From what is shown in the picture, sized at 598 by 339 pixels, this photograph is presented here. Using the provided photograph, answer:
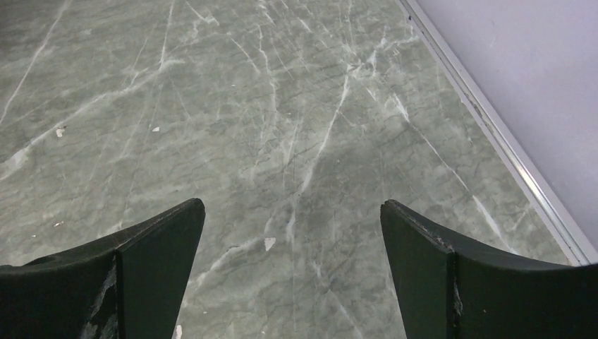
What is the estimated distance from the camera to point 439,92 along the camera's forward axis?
0.913ft

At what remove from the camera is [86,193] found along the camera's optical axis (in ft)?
0.725

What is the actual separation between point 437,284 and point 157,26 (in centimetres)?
33.9

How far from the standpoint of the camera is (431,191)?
0.231 meters

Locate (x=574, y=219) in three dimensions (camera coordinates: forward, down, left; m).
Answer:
(0.244, 0.042, -0.218)

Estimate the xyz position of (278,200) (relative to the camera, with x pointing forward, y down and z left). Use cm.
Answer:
(22.3, 2.4, 1.9)

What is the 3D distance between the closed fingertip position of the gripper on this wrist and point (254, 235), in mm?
73

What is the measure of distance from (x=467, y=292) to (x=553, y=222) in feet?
0.705

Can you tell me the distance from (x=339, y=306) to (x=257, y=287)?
0.175ft

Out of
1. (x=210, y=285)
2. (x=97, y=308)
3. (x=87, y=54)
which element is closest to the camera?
(x=97, y=308)

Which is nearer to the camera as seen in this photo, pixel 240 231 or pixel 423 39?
pixel 240 231

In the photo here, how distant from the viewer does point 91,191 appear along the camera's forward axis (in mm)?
222

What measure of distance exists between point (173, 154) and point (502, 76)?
302 millimetres

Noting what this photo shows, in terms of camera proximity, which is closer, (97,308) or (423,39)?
(97,308)

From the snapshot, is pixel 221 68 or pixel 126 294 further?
pixel 221 68

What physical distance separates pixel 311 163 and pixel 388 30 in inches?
7.06

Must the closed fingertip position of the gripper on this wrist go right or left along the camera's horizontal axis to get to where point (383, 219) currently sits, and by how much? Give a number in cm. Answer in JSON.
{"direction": "right", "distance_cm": 4.3}

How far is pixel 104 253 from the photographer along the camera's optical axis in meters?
0.084

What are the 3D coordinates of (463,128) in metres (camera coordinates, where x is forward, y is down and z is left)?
(0.259, -0.033, -0.136)

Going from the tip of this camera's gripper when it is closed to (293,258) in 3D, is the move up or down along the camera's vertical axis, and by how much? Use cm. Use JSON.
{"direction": "down", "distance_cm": 4.2}

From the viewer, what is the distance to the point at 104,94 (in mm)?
265

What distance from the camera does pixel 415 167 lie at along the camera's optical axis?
0.240m

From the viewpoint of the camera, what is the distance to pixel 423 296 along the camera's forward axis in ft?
0.317

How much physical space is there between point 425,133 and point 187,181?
0.640ft

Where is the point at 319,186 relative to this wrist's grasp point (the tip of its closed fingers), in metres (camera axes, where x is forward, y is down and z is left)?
(0.080, -0.005, -0.017)

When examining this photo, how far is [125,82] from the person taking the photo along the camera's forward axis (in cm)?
27.1

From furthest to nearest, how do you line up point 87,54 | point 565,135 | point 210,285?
point 87,54, point 565,135, point 210,285
